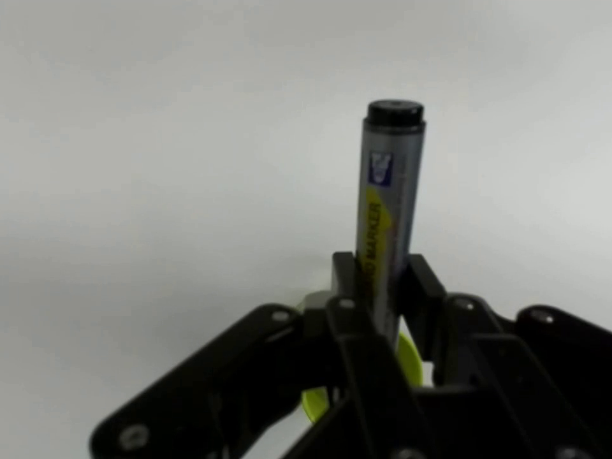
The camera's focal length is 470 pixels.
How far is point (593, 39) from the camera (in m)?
0.414
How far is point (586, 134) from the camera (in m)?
0.420
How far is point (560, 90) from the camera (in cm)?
41.4
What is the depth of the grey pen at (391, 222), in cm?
14.8
